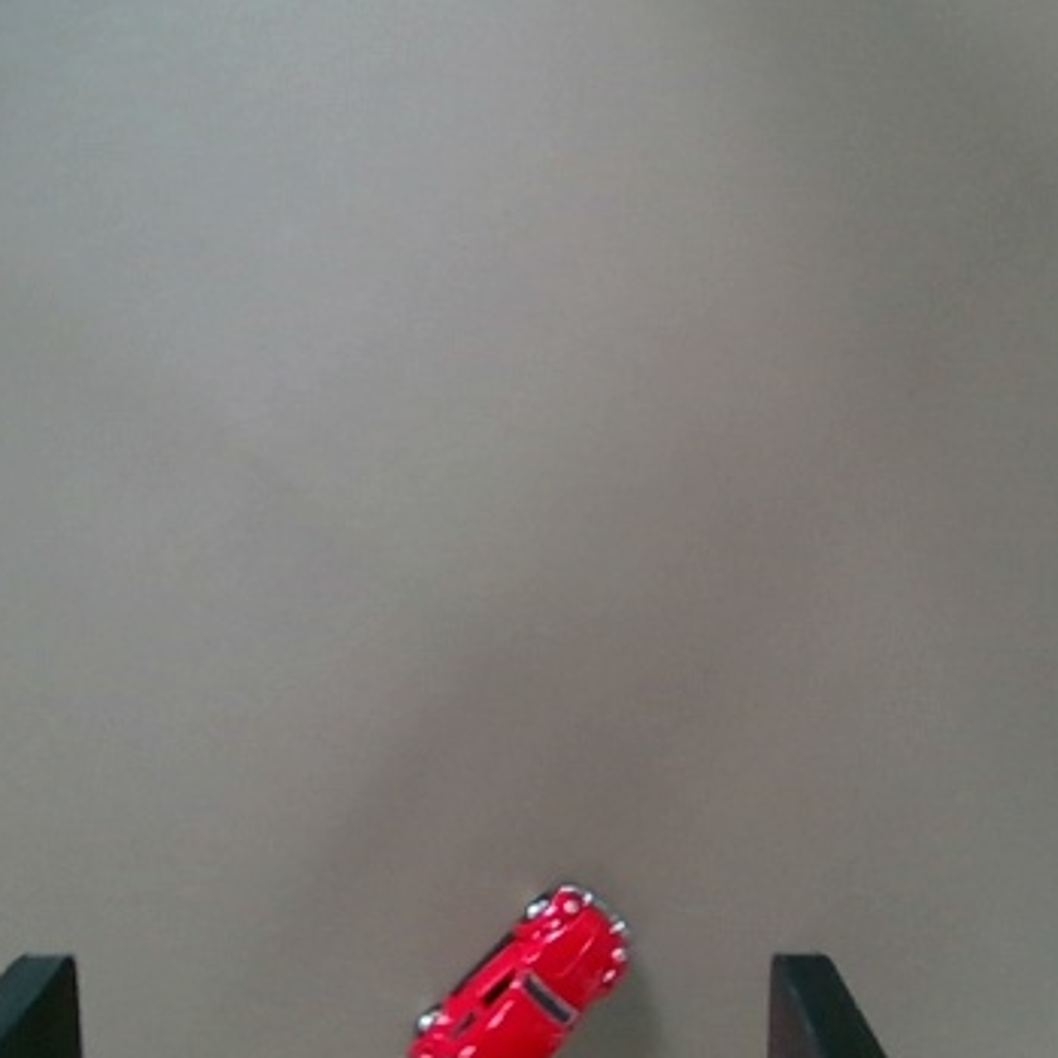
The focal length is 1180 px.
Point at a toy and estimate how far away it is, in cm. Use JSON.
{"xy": [516, 1004], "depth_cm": 49.4}
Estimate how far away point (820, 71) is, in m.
0.509
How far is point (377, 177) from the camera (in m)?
0.497
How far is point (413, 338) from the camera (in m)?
0.503
